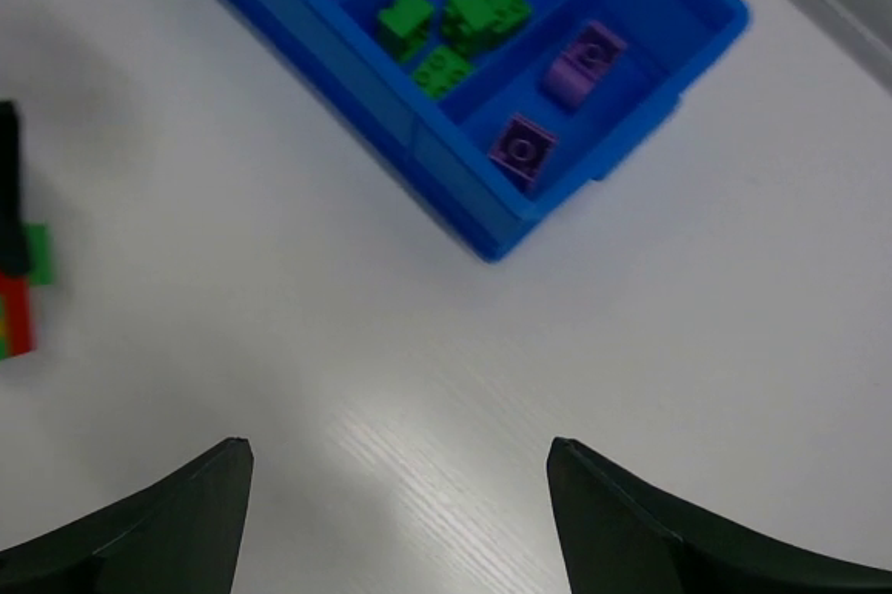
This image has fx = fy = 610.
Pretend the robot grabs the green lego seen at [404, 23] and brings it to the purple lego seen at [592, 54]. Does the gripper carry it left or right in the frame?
Right.

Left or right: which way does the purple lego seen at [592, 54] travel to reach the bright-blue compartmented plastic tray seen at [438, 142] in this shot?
Left.

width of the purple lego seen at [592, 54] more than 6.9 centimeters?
Nope.

